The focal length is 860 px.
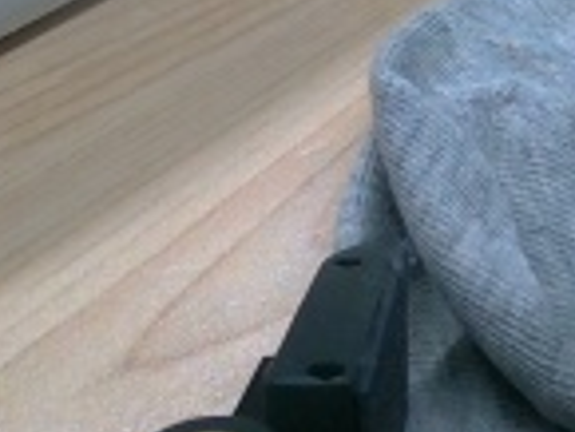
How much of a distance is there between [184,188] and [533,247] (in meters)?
0.060

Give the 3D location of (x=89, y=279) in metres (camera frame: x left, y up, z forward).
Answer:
(0.027, -0.009, 0.132)

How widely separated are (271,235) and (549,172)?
1.78 inches

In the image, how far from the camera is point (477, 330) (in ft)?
0.310

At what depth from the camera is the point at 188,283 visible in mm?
129

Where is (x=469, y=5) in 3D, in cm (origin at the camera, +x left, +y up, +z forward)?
(-2.7, 3.1, 12.5)

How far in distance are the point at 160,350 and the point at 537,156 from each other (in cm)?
5.7

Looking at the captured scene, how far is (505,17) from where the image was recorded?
0.410 feet

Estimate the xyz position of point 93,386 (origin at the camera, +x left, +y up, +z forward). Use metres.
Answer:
(0.025, -0.023, 0.121)

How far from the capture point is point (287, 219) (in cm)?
13.3

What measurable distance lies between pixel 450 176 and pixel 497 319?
19mm

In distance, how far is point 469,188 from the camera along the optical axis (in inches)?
4.02

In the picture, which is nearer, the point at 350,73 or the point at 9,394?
the point at 9,394

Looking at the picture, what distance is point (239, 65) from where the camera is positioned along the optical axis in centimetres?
15.4

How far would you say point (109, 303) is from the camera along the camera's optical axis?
0.422 feet

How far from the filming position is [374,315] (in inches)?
3.07

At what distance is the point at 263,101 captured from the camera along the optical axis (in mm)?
148

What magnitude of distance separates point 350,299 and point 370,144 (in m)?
0.048
